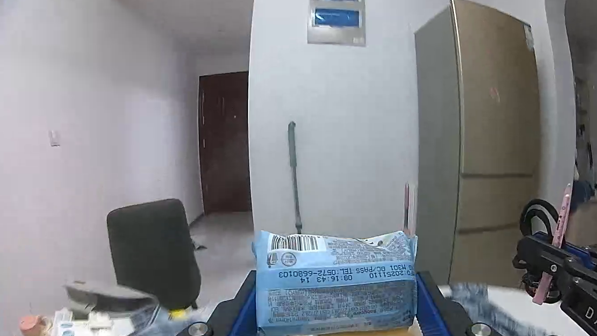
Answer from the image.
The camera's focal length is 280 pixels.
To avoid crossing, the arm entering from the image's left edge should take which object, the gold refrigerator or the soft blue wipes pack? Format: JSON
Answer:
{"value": "the soft blue wipes pack"}
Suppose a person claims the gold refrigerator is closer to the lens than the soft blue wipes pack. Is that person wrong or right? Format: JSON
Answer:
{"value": "wrong"}
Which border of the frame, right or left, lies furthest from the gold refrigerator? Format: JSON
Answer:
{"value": "left"}
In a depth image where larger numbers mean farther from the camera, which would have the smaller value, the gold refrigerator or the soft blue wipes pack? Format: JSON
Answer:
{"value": "the soft blue wipes pack"}
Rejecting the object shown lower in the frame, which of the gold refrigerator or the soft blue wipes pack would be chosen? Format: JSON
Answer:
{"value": "the gold refrigerator"}
